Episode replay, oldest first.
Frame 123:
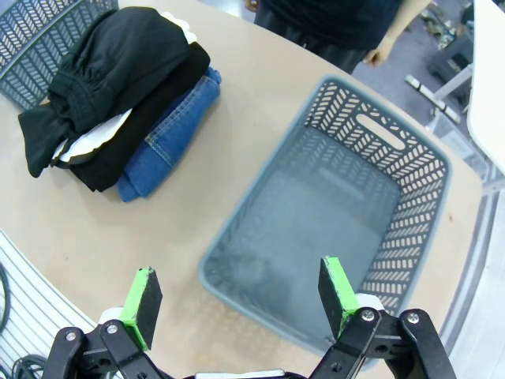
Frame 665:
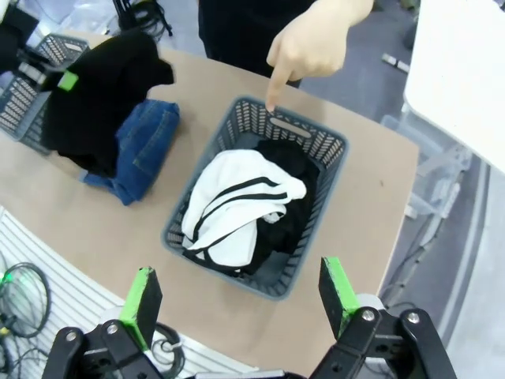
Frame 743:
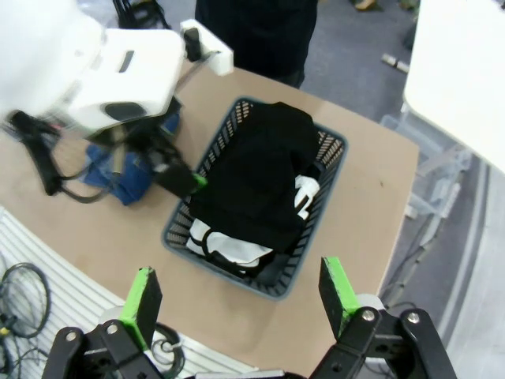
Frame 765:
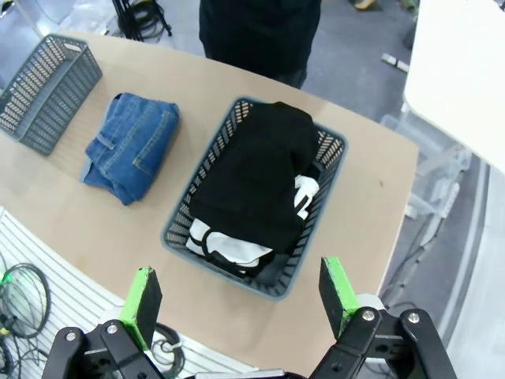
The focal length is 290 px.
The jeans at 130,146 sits 0.536 m from the camera.
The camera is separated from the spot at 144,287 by 0.114 m.
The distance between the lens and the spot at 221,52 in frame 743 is 0.229 m.
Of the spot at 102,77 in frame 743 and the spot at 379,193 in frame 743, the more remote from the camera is the spot at 379,193 in frame 743.
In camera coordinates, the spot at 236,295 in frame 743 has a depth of 0.538 m.
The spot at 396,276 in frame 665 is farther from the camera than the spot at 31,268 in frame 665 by 0.728 m.
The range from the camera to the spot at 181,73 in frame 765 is 0.663 m.
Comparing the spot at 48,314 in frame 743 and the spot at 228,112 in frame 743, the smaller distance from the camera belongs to the spot at 228,112 in frame 743.
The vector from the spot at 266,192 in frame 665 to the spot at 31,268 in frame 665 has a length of 0.773 m.
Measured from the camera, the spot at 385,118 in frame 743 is 1.453 m away.
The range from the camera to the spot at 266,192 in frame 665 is 0.405 m.
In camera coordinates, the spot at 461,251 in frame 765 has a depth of 1.404 m.
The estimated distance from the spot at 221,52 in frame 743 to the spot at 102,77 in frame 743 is 0.109 m.
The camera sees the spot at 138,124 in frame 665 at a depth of 0.543 m.
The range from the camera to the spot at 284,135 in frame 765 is 0.403 m.
